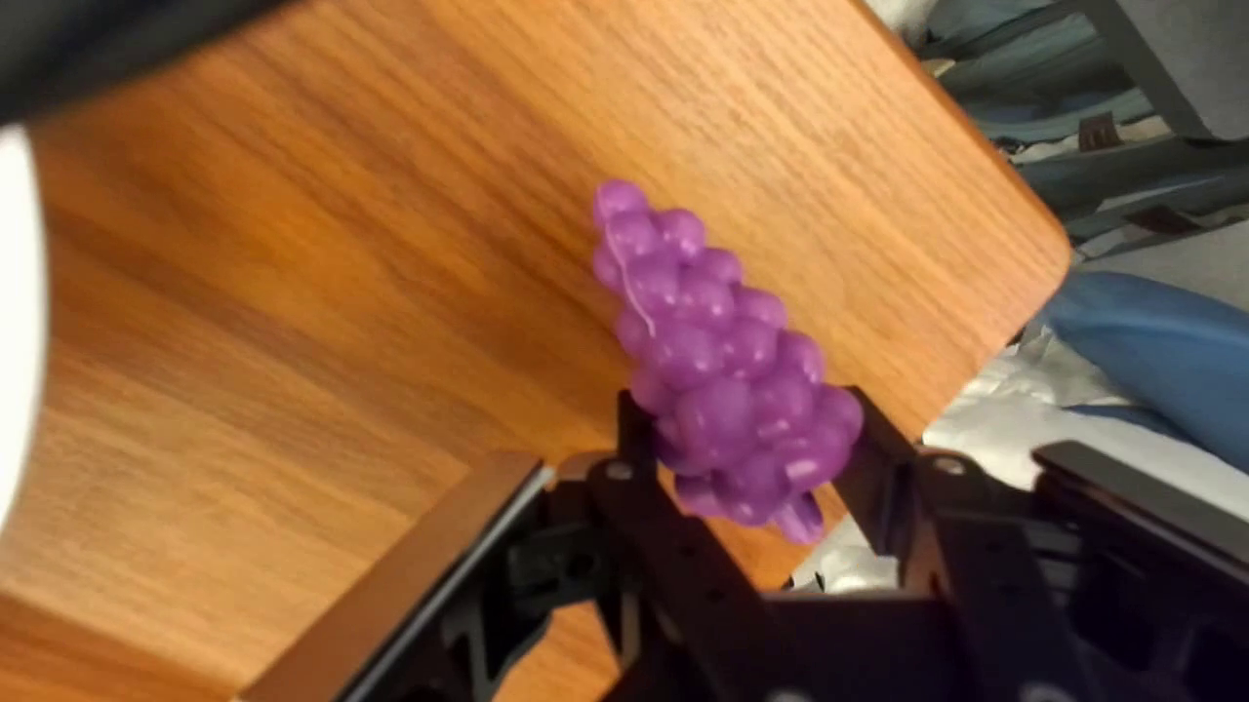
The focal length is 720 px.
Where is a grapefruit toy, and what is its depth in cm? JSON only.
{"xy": [722, 370], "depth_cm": 14.4}
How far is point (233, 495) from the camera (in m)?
0.182
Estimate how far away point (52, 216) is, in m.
0.152
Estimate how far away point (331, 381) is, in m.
0.176
